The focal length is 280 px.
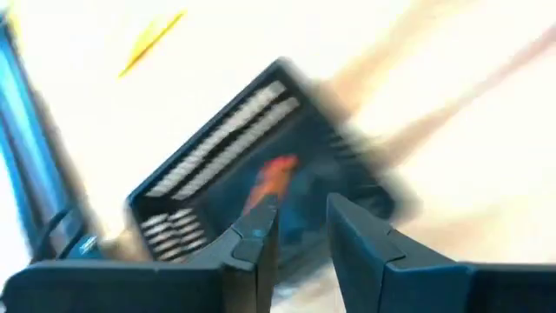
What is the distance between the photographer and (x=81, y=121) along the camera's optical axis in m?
0.302

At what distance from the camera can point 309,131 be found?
8.28 inches

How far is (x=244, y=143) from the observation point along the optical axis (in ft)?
0.707

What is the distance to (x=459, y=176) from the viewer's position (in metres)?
0.177

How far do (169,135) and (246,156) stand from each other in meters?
0.084

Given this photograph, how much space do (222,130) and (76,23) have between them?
0.269m

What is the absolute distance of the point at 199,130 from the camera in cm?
18.4

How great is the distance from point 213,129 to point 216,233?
0.299 feet

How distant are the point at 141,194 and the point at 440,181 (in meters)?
0.203

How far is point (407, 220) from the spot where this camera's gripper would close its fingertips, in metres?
0.108

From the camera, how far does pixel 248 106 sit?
18.5 cm

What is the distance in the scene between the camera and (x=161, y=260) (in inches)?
7.61

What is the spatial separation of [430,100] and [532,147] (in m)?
0.063

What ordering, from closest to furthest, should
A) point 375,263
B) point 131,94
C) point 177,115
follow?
point 375,263 < point 177,115 < point 131,94

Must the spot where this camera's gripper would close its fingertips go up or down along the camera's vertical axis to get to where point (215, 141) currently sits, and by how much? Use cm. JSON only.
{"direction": "up", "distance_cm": 3.1}

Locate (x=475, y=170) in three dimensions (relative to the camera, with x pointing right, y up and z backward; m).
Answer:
(0.122, -0.007, -0.174)

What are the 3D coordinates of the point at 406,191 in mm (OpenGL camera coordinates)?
(84, -22, -187)

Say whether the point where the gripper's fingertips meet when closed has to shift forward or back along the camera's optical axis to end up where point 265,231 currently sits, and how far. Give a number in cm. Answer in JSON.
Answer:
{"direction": "back", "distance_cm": 3.7}

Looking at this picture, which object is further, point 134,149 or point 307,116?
point 134,149

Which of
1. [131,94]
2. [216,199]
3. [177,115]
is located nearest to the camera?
[216,199]

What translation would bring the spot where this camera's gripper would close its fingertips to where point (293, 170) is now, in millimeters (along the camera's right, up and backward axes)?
(0, 10, -103)

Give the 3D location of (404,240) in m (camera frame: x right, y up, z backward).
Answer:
(0.030, -0.020, -0.068)

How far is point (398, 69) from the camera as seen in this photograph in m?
0.195

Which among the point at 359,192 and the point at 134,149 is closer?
the point at 359,192

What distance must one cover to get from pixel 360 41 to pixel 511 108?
106 mm

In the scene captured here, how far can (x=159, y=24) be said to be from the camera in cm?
27.4

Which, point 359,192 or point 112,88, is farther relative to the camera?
point 112,88
